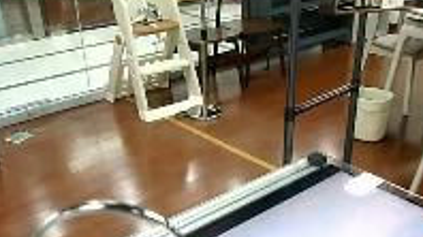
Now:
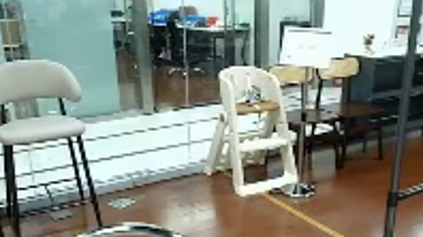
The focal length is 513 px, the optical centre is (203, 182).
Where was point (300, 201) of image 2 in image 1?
[207, 123]
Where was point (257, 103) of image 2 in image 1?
[154, 22]
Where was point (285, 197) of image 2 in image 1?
[191, 120]
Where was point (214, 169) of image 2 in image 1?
[118, 95]
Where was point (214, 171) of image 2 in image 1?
[118, 97]
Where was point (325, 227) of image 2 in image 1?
[232, 147]
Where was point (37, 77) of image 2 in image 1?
out of view
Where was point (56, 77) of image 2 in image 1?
out of view
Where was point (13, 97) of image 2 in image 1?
out of view
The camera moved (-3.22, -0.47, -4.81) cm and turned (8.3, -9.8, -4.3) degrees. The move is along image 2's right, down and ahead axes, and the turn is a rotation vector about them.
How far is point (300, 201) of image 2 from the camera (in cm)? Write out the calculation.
Same point in image 1: (207, 123)
Lens distortion: small
Without the rotation = (207, 123) rotated by (-8.3, 9.8, 4.3) degrees = (297, 201)
Parallax in x = 297 - 300 = -3 px, too small to triangulate
Estimated depth ≈ 300.6 cm
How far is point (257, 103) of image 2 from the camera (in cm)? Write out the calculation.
Same point in image 1: (154, 22)
Lens distortion: small
Without the rotation = (154, 22) rotated by (-8.3, 9.8, 4.3) degrees = (251, 101)
Parallax in x = 251 - 257 = -6 px, too small to triangulate
Estimated depth ≈ 329.7 cm
